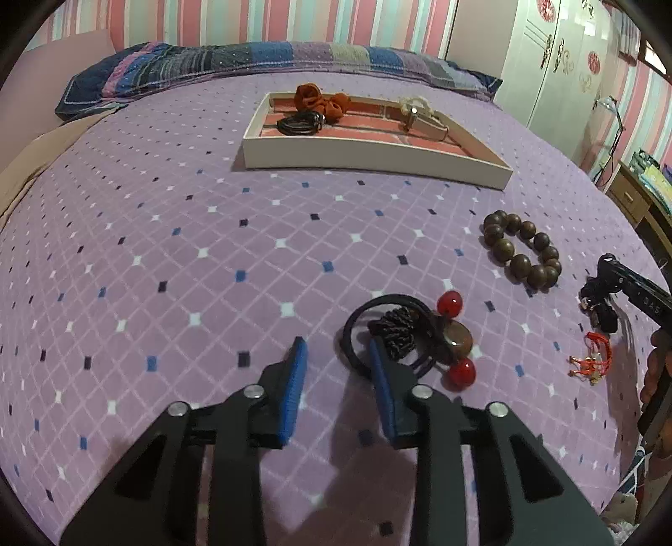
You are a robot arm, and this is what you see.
Estimate depth: pixel column 344, row 285. Approximately 6.1 inches.
Give the depth of pixel column 214, row 92 relative to the camera. Approximately 20.4 inches.
From the camera, how far is pixel column 371, row 251? Approximately 6.9 inches.
From where this photo was taken, how far away is pixel column 459, row 363? Approximately 4.7 inches.
What's the z-distance of pixel column 548, row 372 from the camera? Approximately 4.9 inches.
